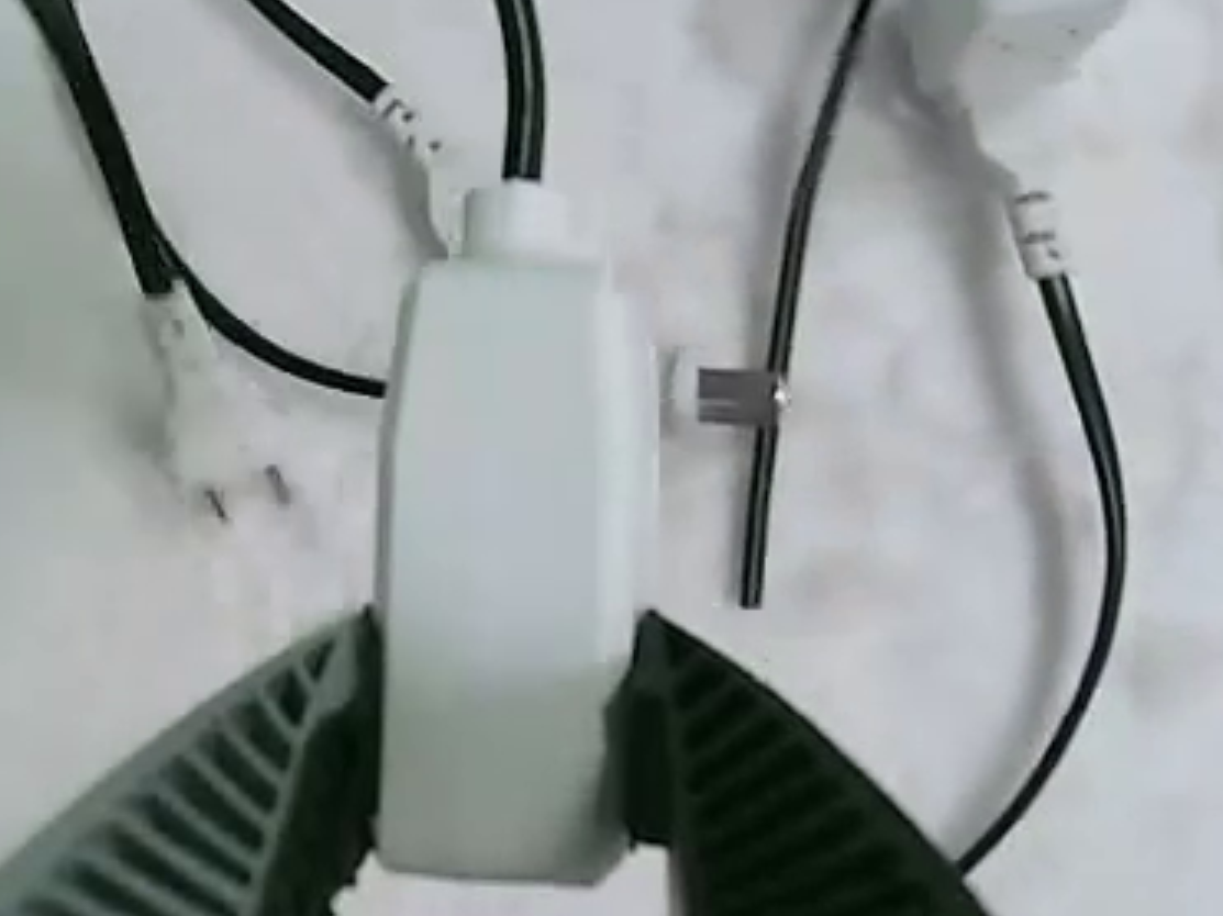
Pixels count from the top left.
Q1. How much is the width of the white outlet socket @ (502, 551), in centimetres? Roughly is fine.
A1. approximately 2 centimetres

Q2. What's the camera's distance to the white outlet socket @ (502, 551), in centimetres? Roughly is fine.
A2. approximately 12 centimetres

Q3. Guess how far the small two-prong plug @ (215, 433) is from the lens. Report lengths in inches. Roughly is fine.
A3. approximately 11 inches

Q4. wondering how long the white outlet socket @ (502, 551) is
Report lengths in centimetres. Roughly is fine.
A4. approximately 6 centimetres

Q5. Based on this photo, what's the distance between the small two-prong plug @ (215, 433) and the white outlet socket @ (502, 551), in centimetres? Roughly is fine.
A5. approximately 17 centimetres

